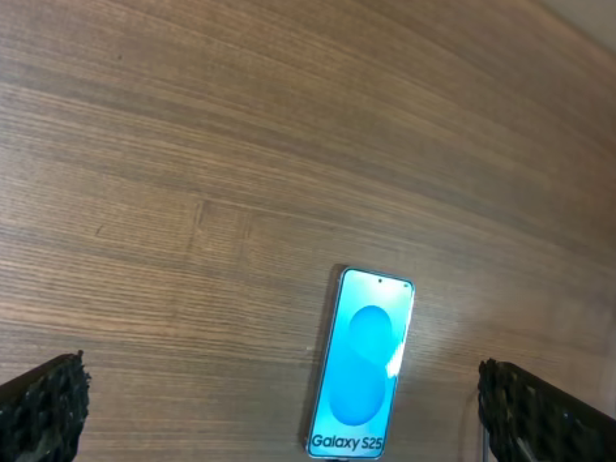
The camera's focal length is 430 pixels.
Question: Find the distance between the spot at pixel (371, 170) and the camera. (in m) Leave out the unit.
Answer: 0.353

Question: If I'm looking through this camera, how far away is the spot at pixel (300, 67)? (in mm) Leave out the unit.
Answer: 326

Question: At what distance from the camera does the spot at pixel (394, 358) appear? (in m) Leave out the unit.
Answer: 0.351

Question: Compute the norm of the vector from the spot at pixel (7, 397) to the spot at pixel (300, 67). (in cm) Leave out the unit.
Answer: 30.2

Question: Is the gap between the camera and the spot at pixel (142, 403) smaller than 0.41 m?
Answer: Yes.

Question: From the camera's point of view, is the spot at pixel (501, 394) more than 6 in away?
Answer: No.

